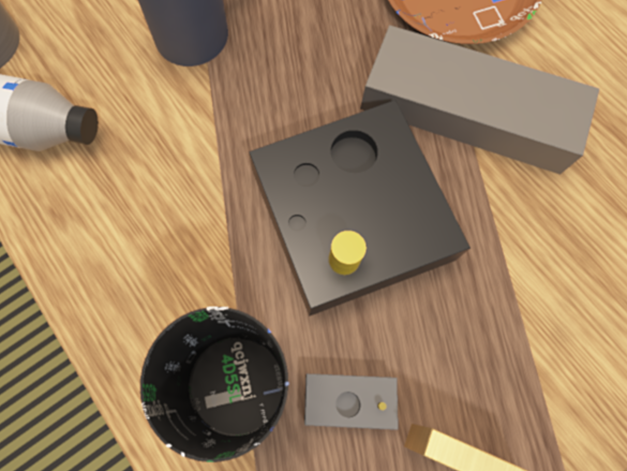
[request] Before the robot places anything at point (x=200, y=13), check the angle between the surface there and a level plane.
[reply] 90 deg.
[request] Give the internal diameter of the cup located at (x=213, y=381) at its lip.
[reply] 0.074 m.
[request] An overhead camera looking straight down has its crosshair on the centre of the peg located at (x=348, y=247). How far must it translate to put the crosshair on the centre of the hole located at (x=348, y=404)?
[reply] 0.098 m.
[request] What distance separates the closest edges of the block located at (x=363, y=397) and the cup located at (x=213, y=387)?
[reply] 0.014 m.
